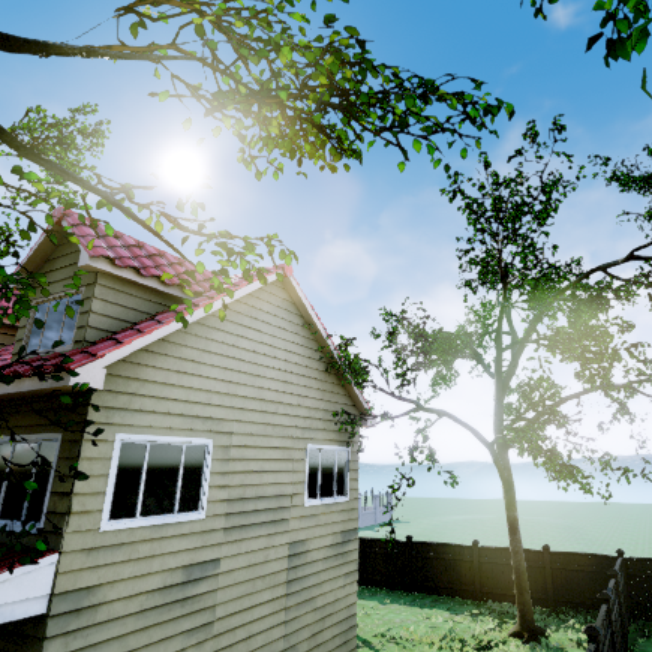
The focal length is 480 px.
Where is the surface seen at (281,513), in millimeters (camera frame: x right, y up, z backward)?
(-910, -4096, -11000)

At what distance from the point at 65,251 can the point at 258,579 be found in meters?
7.40

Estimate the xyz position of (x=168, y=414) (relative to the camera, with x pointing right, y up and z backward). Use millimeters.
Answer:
(-2698, -1531, -8951)

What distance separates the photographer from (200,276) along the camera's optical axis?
36.2 ft

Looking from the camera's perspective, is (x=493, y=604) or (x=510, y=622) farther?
(x=493, y=604)

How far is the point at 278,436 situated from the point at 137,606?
13.4ft

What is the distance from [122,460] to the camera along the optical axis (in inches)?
323

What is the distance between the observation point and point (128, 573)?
803 centimetres

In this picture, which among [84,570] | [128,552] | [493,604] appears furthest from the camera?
[493,604]

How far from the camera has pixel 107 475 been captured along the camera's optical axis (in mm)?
7940

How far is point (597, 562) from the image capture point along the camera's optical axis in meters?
16.4

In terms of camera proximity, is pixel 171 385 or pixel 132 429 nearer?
pixel 132 429

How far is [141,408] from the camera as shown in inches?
336

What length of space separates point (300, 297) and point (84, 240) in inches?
194

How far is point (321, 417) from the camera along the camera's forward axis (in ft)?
41.6

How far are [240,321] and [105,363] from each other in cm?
330

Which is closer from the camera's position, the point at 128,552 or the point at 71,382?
the point at 71,382

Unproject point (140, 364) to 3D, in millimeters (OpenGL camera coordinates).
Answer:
(-3068, -633, -8600)

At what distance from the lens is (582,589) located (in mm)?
16446

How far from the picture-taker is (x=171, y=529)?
873cm

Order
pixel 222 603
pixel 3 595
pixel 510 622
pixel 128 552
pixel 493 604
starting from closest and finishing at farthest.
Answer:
1. pixel 3 595
2. pixel 128 552
3. pixel 222 603
4. pixel 510 622
5. pixel 493 604

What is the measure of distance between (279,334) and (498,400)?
8.56m

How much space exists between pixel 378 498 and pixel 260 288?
133 ft
